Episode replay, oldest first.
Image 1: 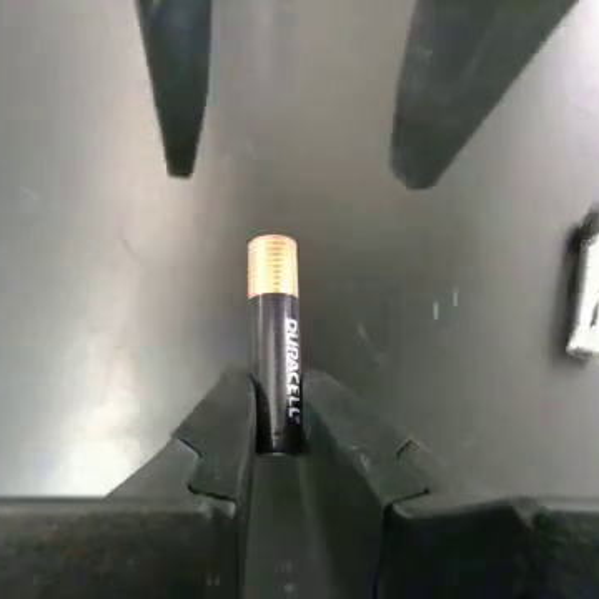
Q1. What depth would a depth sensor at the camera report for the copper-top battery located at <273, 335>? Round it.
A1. 10 centimeters

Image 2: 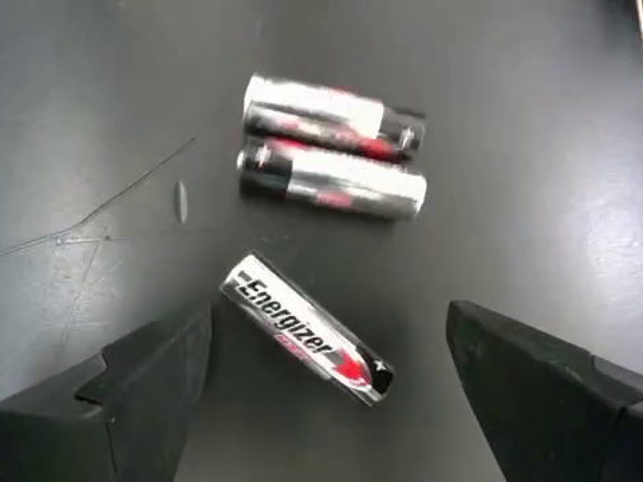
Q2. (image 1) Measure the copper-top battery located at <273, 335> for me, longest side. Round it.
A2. 4 centimeters

